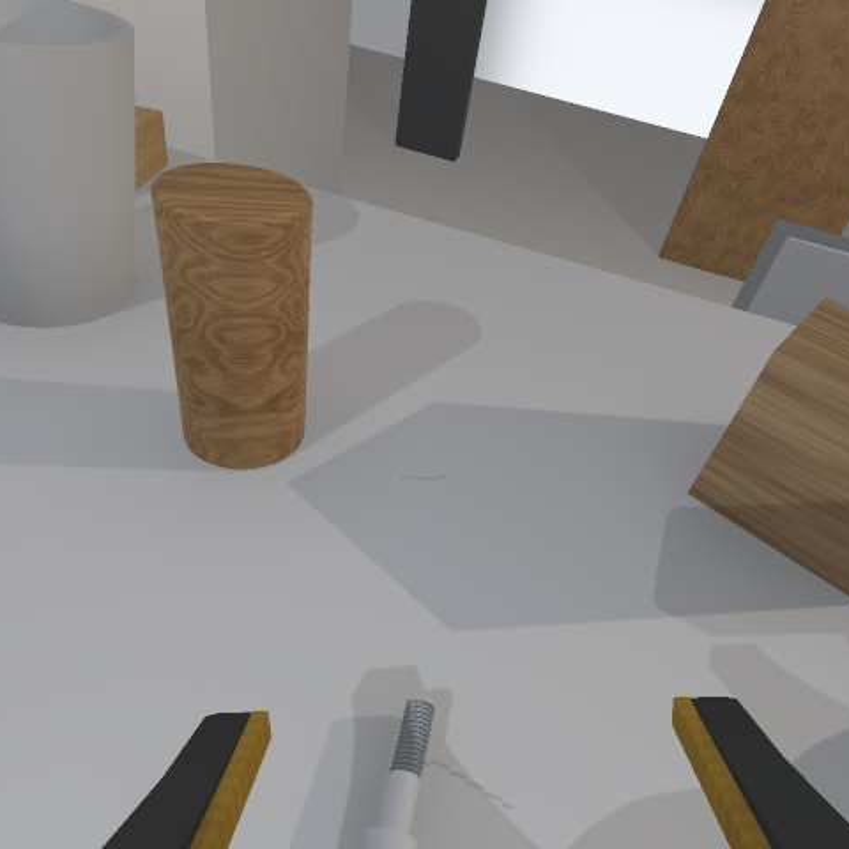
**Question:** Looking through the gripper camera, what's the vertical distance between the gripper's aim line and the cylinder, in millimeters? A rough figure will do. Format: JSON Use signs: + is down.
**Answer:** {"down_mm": -56}

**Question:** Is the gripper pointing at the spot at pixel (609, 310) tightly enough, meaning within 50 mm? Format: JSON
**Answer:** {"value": false}

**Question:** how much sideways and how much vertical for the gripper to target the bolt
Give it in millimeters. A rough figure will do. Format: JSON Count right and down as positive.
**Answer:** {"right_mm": -11, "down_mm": 24}

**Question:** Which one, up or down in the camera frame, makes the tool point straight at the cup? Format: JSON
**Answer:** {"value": "up"}

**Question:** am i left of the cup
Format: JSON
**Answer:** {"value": false}

